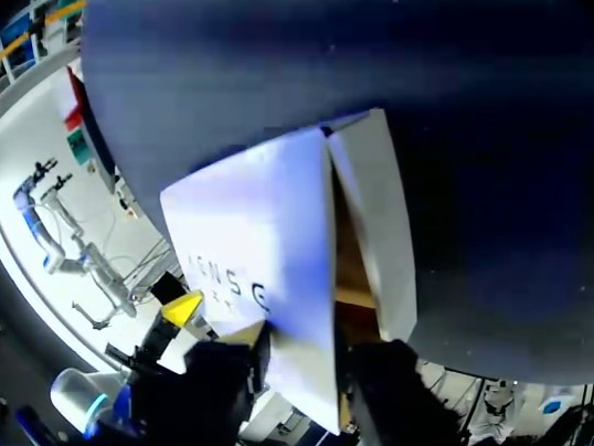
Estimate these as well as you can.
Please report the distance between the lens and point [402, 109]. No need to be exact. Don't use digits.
Three inches
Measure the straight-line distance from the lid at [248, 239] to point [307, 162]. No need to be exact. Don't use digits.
Two inches
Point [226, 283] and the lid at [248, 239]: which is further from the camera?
Point [226, 283]
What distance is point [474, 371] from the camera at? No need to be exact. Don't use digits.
Five inches
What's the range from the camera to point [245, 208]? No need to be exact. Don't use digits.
Four inches
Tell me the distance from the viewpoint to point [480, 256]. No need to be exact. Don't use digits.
Three inches
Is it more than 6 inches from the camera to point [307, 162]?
No
